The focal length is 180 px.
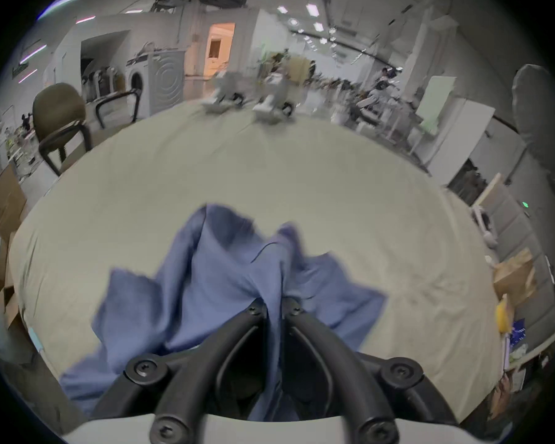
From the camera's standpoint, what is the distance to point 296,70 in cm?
479.8

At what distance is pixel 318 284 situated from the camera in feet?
0.682

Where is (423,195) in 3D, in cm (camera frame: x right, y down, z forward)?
(59.4, -11.0, 55.0)

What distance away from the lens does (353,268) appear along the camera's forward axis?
25.4 centimetres

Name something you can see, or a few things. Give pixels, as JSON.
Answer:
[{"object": "blue shirt", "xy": [223, 275]}]

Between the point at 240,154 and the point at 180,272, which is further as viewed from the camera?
the point at 240,154

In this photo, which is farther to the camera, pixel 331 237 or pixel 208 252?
pixel 331 237

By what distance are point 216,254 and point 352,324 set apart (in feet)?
0.564

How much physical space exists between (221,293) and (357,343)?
168 millimetres

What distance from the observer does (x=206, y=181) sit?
0.305m

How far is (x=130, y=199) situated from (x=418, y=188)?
92.6cm

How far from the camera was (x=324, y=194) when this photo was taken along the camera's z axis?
1.173 ft

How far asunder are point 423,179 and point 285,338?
102.5cm

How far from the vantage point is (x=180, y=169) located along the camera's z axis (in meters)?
0.315

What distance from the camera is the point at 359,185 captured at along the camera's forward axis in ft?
1.395

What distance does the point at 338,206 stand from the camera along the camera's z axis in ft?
1.124

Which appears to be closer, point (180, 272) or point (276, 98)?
point (180, 272)

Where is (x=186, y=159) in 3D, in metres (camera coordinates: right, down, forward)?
(-0.201, -0.139, 0.341)
